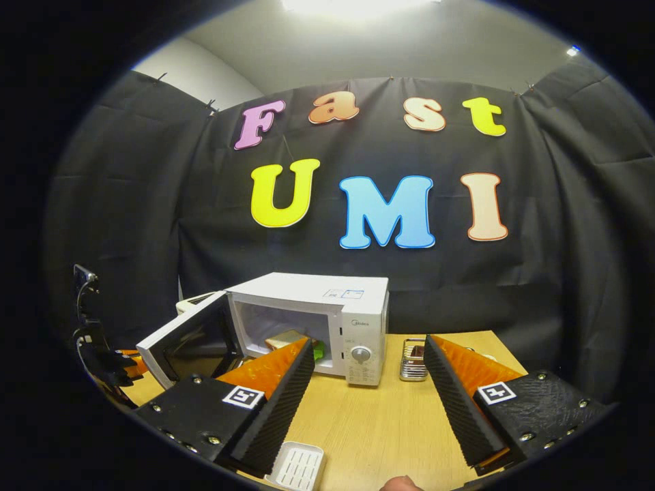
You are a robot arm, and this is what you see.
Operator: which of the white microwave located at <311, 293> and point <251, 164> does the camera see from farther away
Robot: Point <251, 164> is farther.
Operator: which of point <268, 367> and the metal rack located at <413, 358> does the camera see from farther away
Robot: The metal rack located at <413, 358> is farther.
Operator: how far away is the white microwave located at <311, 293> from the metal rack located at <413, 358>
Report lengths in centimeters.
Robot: Close to 30.0 centimeters.
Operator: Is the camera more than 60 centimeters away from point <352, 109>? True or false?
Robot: true
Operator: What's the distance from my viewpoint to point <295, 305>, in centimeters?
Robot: I'd say 45.9 centimeters.
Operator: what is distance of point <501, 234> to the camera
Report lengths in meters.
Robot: Looks like 0.612 meters.
